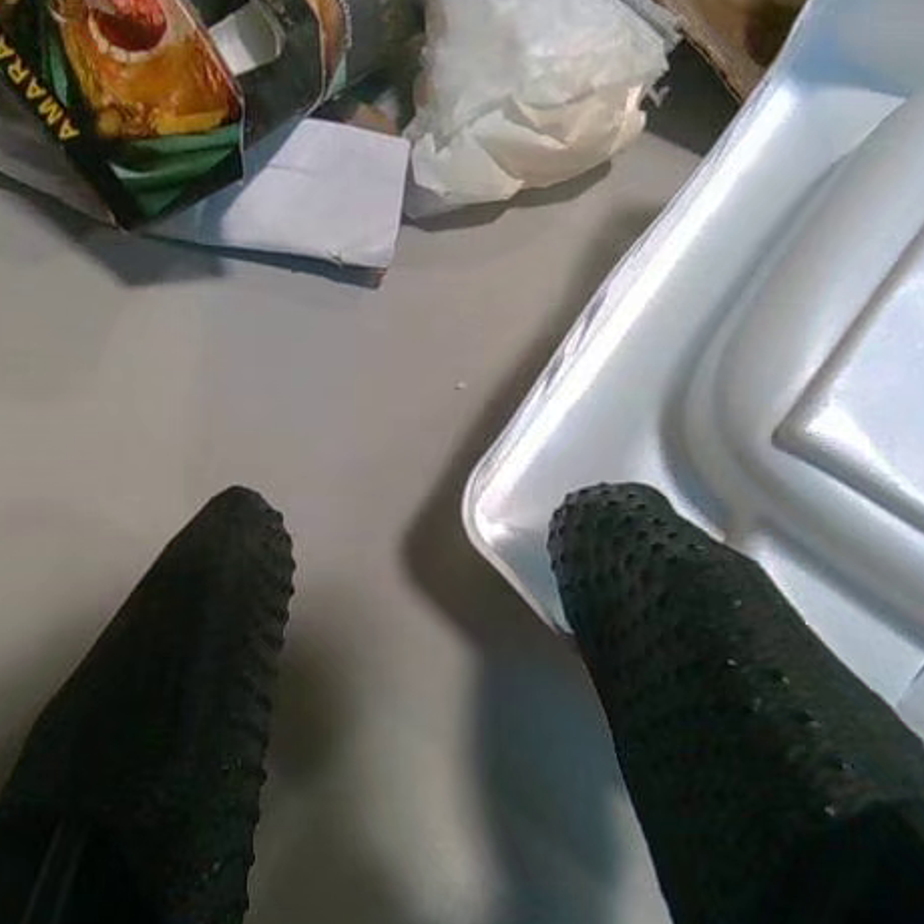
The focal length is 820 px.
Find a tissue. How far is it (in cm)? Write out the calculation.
Position in the image: (541, 71)
Edge pixels: (416, 99), (641, 99)
Size in the image = 641 - 416 = 225 px
True size ~ 4.7 cm
Distance from the camera = focal length * true size / size in the image = 820 * 4.7 / 225 = 17.1 cm
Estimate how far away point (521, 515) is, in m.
0.13
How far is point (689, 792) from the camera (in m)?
0.07
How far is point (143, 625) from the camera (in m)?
0.07
